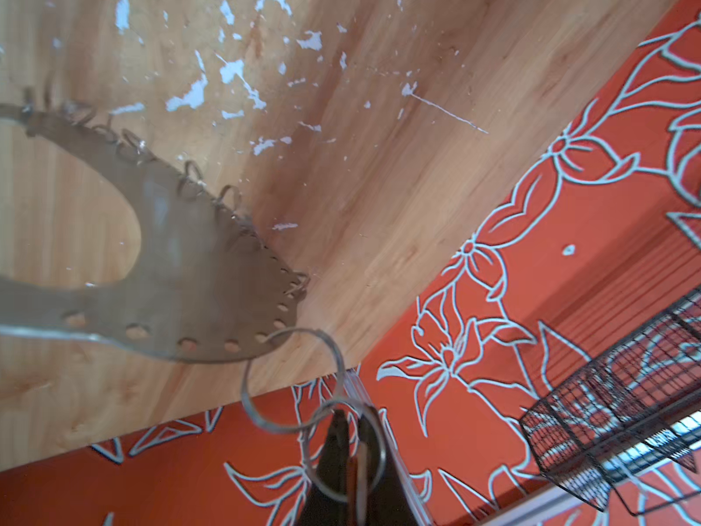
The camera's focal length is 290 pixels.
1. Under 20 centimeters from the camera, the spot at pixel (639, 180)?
No
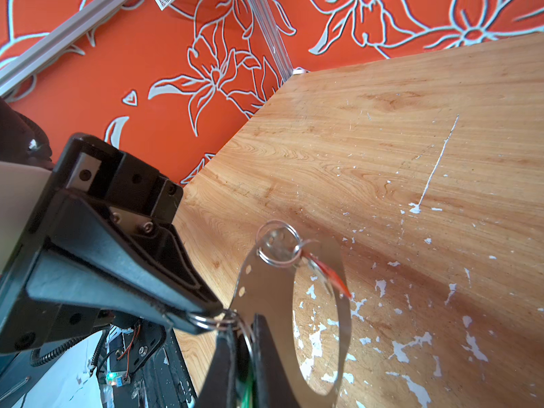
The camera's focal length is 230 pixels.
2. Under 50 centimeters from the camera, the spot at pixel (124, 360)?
Yes
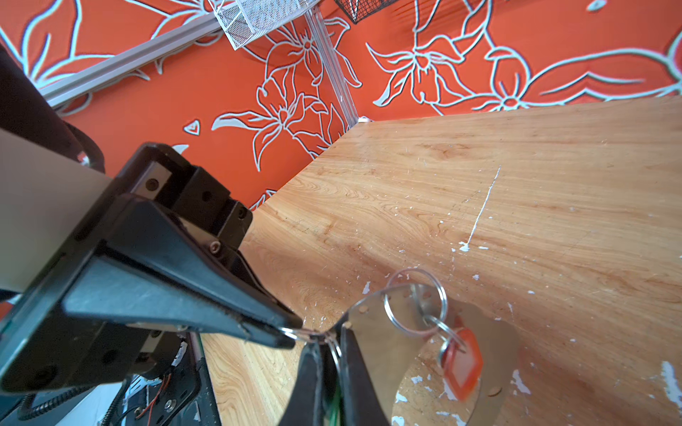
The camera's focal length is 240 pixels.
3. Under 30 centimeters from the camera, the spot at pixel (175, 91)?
No
